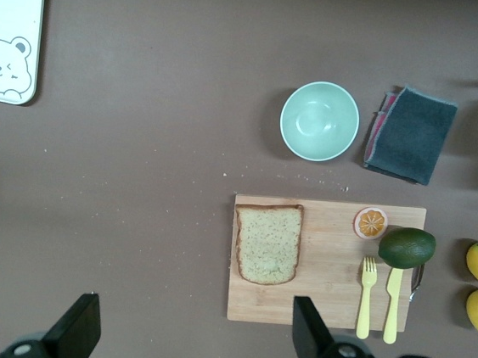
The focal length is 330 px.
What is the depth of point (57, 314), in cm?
63.6
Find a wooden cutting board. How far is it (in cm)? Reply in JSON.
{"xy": [333, 251], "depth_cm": 57.8}
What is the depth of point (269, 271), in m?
0.573
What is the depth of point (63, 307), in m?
0.633
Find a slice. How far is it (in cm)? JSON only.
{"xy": [268, 229], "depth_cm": 55.6}
